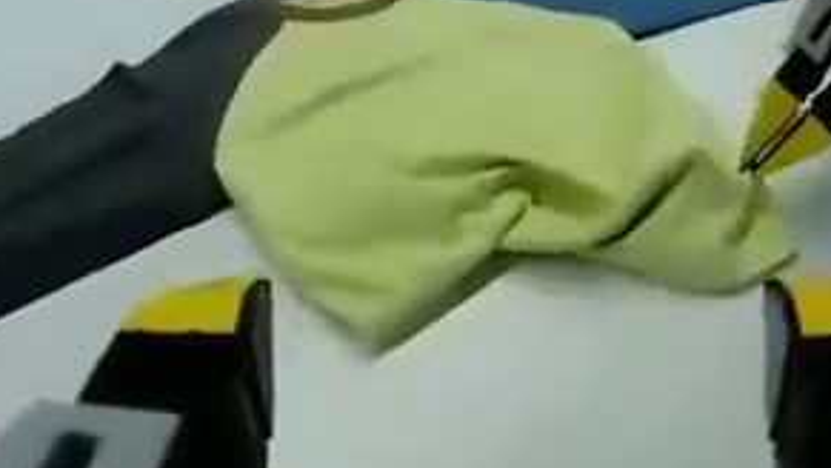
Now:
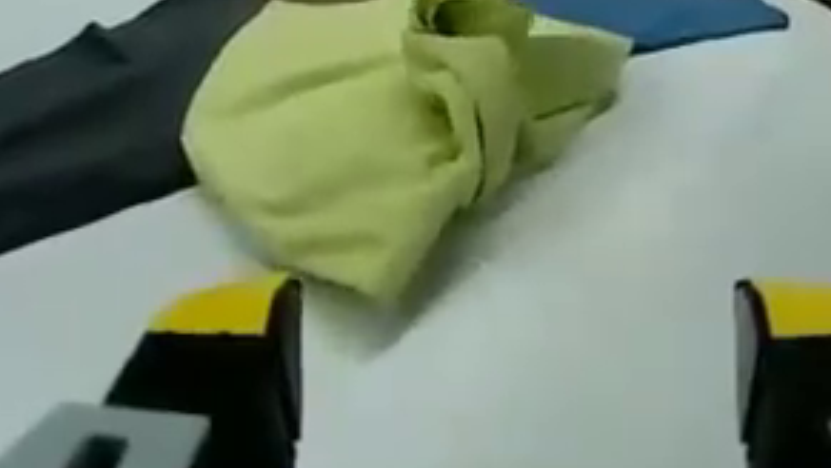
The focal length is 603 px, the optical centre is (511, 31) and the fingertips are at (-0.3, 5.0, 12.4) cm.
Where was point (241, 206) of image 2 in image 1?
[275, 225]
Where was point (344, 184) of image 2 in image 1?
[371, 197]
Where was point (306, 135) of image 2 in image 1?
[332, 151]
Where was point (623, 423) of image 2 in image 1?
[652, 406]
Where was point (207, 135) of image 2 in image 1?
[236, 159]
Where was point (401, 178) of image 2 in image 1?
[426, 187]
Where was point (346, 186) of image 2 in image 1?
[374, 199]
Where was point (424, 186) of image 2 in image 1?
[449, 193]
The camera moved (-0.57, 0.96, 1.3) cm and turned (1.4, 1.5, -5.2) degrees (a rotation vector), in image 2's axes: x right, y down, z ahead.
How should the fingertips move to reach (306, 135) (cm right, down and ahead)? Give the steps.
Same point in image 1: (332, 151)
Lens distortion: small
With the camera's turn undone = (332, 151) rotated by (-1.4, -1.5, 5.2) degrees = (303, 150)
Shift in y = 150 - 135 = 15 px
Pixels from centre = 150 - 31 = 119 px
Depth = (focal length * move down - pixels from centre * move ahead) / shift = (603 * 0.96 - 119 * 1.3) / 15 = (578.88 - 154.7) / 15 = 424.18 / 15 = 28.3 cm
Right of the camera: about -10.1 cm
Down from the camera: about 5.2 cm
From the fingertips = (right, down, depth) - fingertips = (-10.1, 5.2, 28.3) - (-0.3, 5.0, 12.4) = (-9.8, 0.2, 15.9) cm
If I closed now, would that point be between the fingertips? no
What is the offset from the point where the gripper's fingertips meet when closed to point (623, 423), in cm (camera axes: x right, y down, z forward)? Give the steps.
Same point in image 1: (652, 406)
Lens distortion: too large to triangulate
Depth by eye: about 18.6 cm
Right of the camera: about 4.2 cm
Down from the camera: about 14.5 cm
From the fingertips = (right, down, depth) - fingertips = (4.2, 14.5, 18.6) - (-0.3, 5.0, 12.4) = (4.5, 9.5, 6.2) cm
If I closed now, would that point be between the fingertips? no
